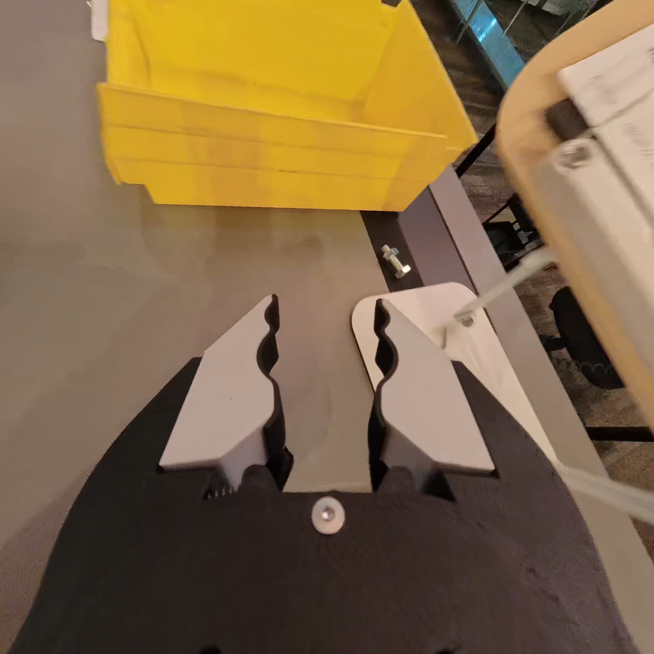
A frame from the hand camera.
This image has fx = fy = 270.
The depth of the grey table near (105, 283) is 21 centimeters.
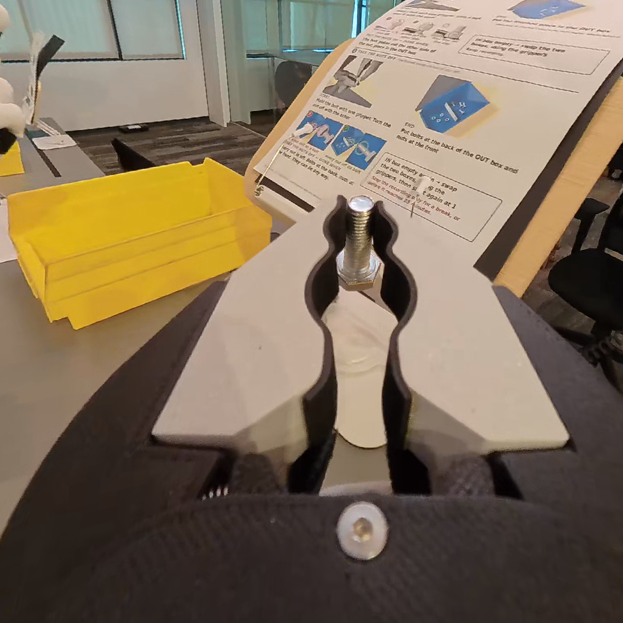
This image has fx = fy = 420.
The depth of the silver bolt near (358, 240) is 14 centimeters.
